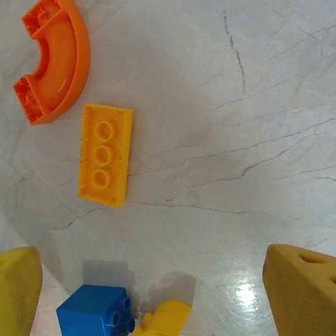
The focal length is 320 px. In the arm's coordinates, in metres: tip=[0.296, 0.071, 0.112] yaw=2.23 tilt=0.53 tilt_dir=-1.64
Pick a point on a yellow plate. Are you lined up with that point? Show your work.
Yellow plate: at (105, 154)
Going straight down, the gripper lands at: (220, 185)
Offset right in the image: about -0.073 m
Offset up in the image: about 0.016 m
Image right, in the arm's axes = (cos(yaw), sin(yaw)) = (cos(2.23), sin(2.23)) = (-0.612, 0.790)
Image up, in the arm's axes = (-sin(yaw), cos(yaw)) = (-0.790, -0.612)
Move = offset right * image right + offset up * image up = -0.073 * (-0.612, 0.790) + 0.016 * (-0.790, -0.612) = (0.032, -0.067) m
Target = tip + move = (0.296, 0.071) + (0.032, -0.067) = (0.328, 0.004) m
Distance to move = sqrt(0.032^2 + (-0.067)^2) = 0.074 m
Lined up (within 0.02 m)? 0.074 >= 0.02, so no
